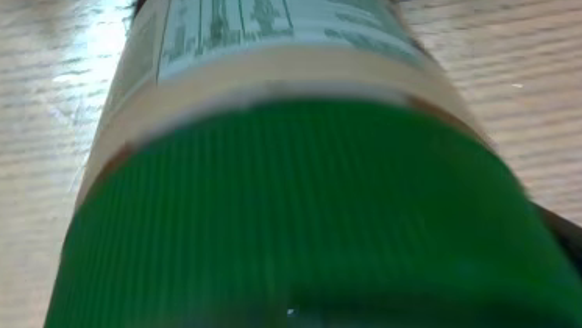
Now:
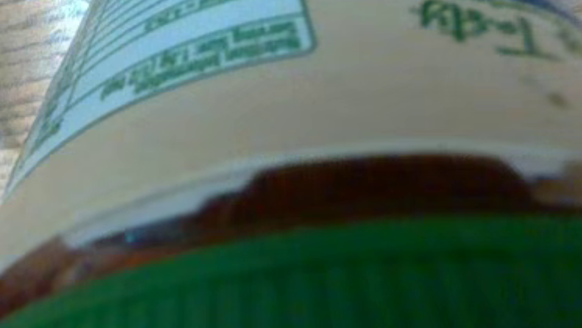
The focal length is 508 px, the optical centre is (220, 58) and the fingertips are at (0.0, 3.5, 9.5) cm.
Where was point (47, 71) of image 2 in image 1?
[64, 40]
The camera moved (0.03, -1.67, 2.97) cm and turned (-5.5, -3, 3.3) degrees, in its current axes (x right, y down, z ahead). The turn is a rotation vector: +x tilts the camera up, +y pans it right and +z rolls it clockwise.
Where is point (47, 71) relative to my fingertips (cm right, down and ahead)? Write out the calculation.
Same point in image 1: (64, 40)
Lens distortion: small
With the camera's turn undone = (64, 40) rotated by (5.5, 3, -3.3) degrees = (90, 0)
Disparity in y = 0 − 71 = -71 px
Pixels from centre = 0 − 58 = -58 px
Depth = (focal length × move down − pixels from centre × move ahead) ÷ disparity = (508 × (-1.67) − (-58) × 2.97) ÷ (-71) = (-848.36 − (-172.26)) ÷ (-71) = -676.1 ÷ (-71) = 9.5 cm
Right of the camera = (x − centre x) × depth ÷ focal length = (47 − 220) × 9.5 ÷ 508 = -3.2 cm
Down from the camera = (y − centre y) × depth ÷ focal length = (71 − 58) × 9.5 ÷ 508 = 0.2 cm
From the fingertips = (right, down, depth) − fingertips = (-3.2, 0.2, 9.5) − (0.0, 3.5, 9.5) = (-3.2, -3.3, 0.0) cm
Between the fingers? no
